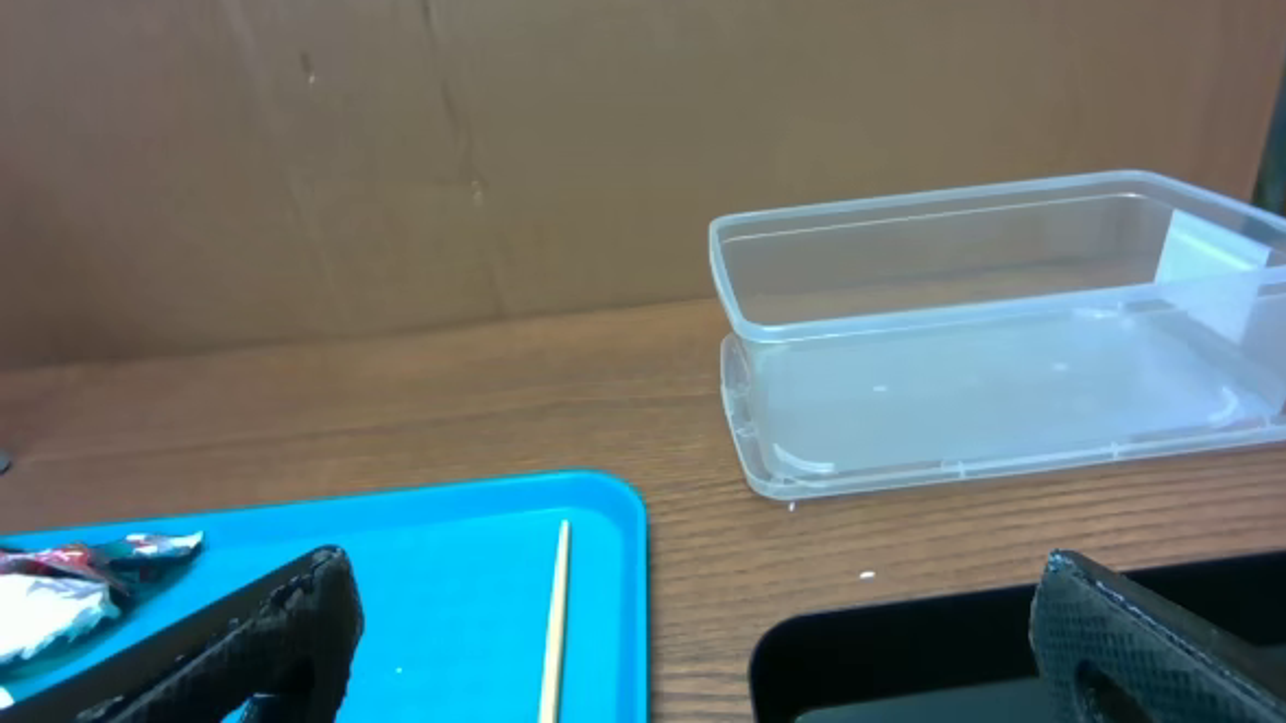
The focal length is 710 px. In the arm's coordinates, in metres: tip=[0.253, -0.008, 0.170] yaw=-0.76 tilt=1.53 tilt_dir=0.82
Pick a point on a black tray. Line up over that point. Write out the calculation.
Black tray: at (924, 660)
Spot straight below the gripper: below the image
Error right in the image ≈ 0.070 m
Error up in the image ≈ 0.114 m
Image right, in the arm's axes = (cos(yaw), sin(yaw)) = (cos(-0.76), sin(-0.76)) = (0.725, -0.689)
Image up, in the arm's axes = (-sin(yaw), cos(yaw)) = (0.689, 0.725)
Move = error right * image right + error up * image up = 0.070 * (0.725, -0.689) + 0.114 * (0.689, 0.725) = (0.129, 0.034) m
New position = tip + move = (0.253, -0.008) + (0.129, 0.034) = (0.382, 0.026) m
Length of the move = sqrt(0.129^2 + 0.034^2) = 0.133 m
Lined up to begin with (within 0.02 m)? 0.133 >= 0.02, so no
